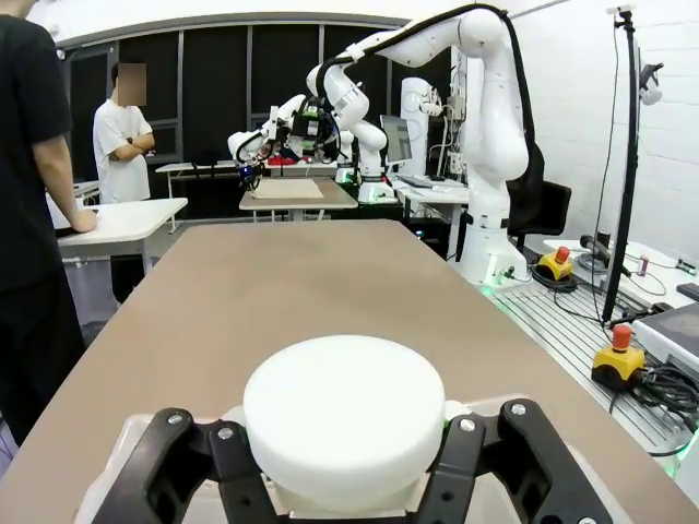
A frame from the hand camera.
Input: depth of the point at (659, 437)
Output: 44.1 centimeters.
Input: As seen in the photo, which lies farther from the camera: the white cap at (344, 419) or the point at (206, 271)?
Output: The point at (206, 271) is deeper.
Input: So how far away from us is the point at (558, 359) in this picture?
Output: Looks like 67.9 centimeters.
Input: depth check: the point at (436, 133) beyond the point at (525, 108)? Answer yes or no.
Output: Yes
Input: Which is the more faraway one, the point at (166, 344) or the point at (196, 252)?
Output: The point at (196, 252) is deeper.
